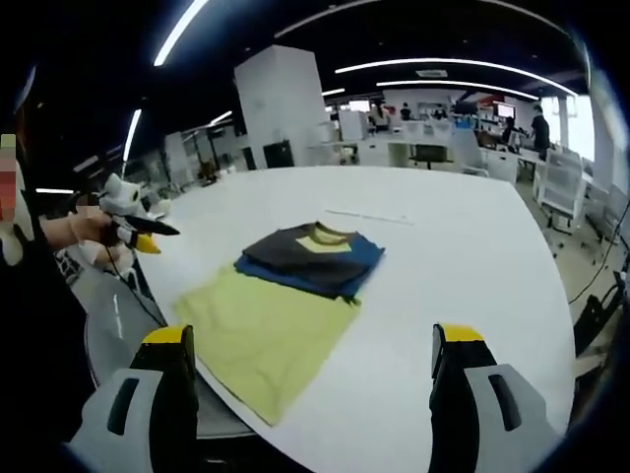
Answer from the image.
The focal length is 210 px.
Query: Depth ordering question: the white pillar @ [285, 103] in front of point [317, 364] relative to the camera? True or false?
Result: false
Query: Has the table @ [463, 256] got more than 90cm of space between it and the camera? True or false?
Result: false
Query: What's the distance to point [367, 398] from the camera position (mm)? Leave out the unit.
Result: 195
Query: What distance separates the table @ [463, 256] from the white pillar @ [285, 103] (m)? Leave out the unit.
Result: 3.193
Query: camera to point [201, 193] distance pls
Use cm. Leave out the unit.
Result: 143.5
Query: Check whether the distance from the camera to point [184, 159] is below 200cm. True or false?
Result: false
